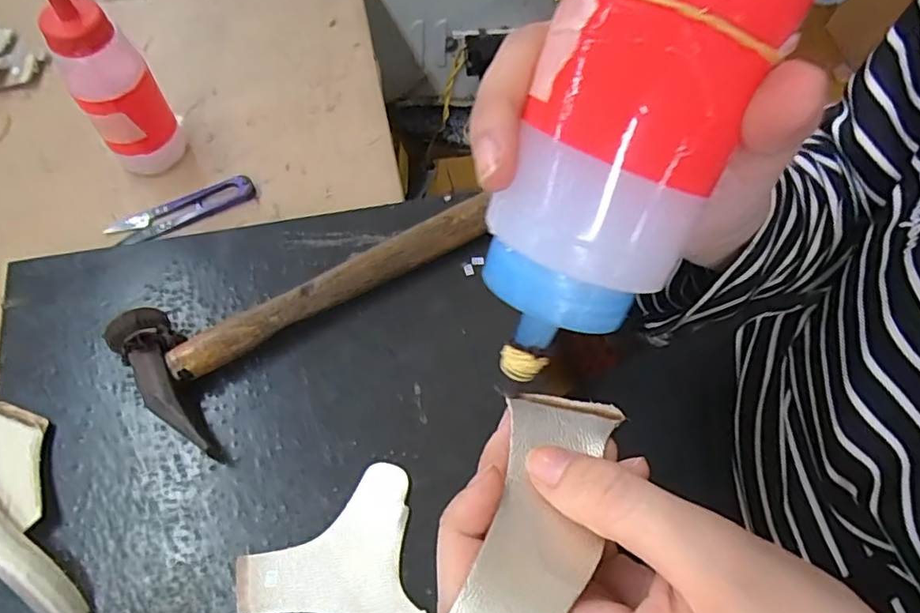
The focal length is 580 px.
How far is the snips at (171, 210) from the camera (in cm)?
40.8
